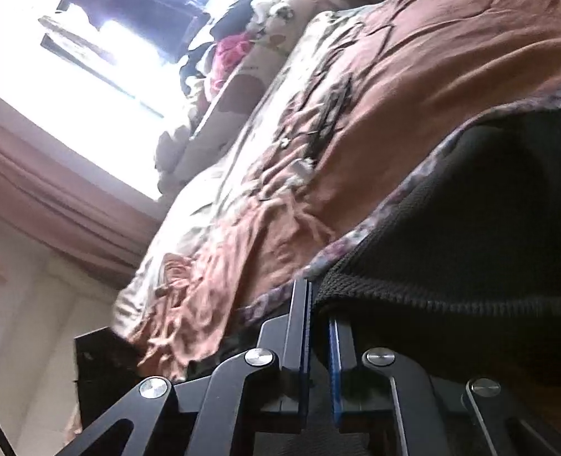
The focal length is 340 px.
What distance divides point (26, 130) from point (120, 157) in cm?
54.8

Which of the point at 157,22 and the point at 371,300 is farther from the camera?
the point at 157,22

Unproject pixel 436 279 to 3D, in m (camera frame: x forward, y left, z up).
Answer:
(0.111, -0.052, -0.018)

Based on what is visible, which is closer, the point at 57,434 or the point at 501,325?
the point at 501,325

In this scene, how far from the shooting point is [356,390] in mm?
76

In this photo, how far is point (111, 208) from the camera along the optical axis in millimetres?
1590

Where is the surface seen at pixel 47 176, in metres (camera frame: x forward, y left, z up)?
(1.421, 1.131, 0.223)

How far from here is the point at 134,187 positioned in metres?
1.586

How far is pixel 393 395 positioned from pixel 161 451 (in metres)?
0.051

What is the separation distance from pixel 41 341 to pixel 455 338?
1.811 meters

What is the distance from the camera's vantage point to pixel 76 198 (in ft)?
4.869

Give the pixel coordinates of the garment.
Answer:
[478,251]

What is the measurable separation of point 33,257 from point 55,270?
15.8 centimetres

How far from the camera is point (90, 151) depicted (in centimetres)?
154.0

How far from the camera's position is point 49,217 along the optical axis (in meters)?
1.511

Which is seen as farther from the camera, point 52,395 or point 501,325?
point 52,395

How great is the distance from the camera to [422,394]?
0.215ft

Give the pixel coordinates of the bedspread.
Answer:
(461, 62)

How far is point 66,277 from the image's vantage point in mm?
1683
